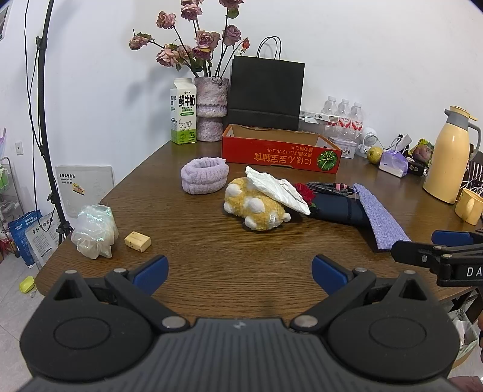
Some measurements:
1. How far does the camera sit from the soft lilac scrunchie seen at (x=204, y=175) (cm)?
38.9
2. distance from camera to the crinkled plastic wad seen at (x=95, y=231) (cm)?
22.0
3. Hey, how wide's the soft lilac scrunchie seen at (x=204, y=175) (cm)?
9.1
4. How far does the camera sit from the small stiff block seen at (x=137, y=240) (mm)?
265
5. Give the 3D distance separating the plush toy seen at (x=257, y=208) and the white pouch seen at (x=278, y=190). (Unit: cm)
4.5
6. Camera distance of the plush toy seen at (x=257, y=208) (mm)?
299
